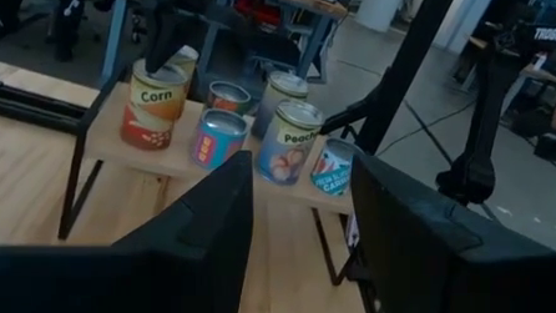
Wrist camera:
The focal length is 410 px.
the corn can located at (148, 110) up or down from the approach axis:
Down.
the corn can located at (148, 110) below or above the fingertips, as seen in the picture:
Above.
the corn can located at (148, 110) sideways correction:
164 mm to the left.
